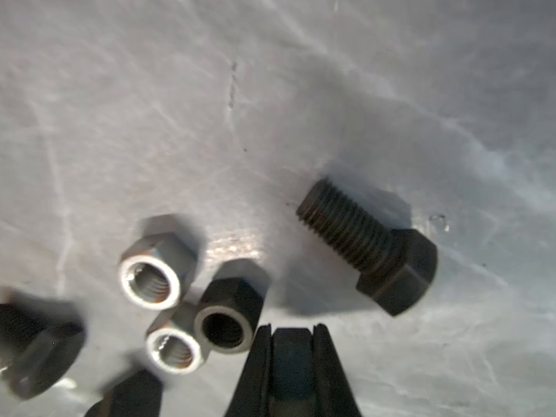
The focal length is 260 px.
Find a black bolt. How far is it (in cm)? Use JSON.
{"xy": [35, 349], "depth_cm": 10.6}
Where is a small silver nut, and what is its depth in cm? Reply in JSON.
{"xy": [157, 263], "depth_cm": 9.1}
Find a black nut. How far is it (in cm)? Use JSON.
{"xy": [229, 307], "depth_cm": 9.2}
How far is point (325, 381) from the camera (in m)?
0.063
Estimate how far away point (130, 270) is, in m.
0.094
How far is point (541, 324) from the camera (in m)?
0.097
